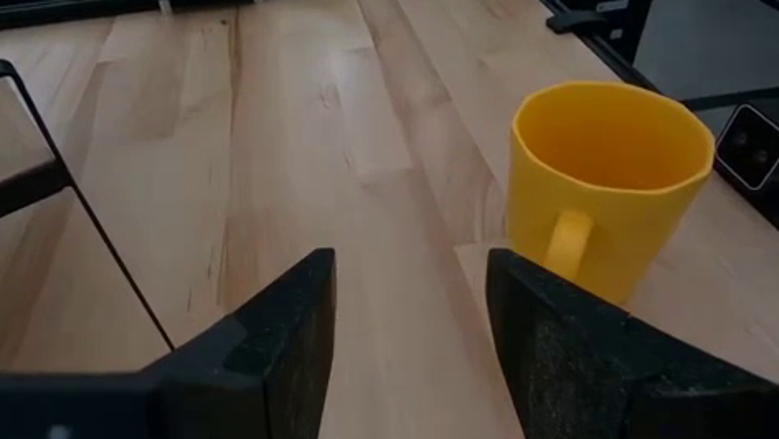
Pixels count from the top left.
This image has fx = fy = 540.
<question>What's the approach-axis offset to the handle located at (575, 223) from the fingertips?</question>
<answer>0.108 meters</answer>
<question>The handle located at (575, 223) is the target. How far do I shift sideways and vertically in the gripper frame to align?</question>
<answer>0.074 meters to the right; 0.036 meters down</answer>
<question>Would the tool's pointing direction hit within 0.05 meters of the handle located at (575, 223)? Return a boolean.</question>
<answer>false</answer>
